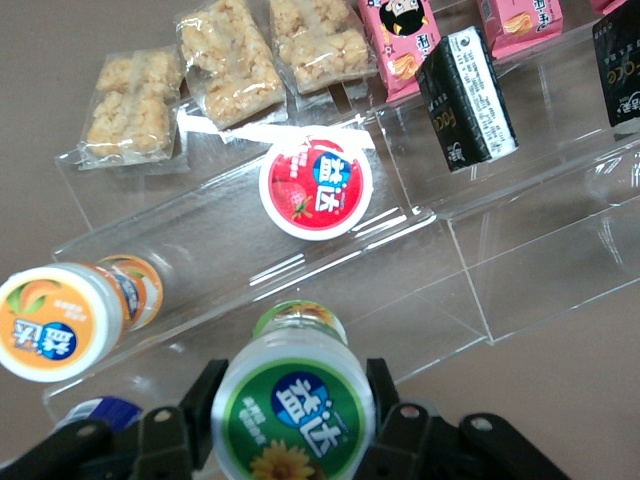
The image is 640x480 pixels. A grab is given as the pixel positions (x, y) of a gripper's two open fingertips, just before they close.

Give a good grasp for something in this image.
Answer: [[249, 162], [377, 214]]

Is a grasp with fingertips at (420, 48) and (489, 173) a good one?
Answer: Yes

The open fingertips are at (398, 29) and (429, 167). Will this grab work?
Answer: No

